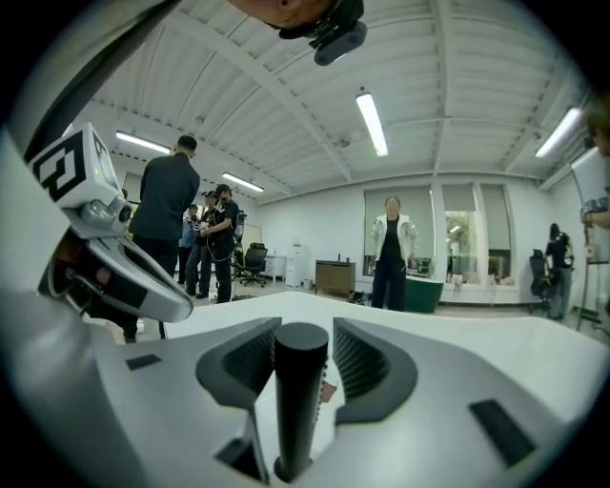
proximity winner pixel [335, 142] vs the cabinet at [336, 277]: Pixel [335, 142]
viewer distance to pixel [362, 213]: 3.17 meters
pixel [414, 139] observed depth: 1.71 meters
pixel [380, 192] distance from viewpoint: 3.00 meters
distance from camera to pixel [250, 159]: 2.76 meters
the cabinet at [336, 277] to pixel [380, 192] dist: 2.23 meters
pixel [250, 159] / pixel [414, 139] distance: 3.21 meters
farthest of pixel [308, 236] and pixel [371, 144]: Pixel [308, 236]
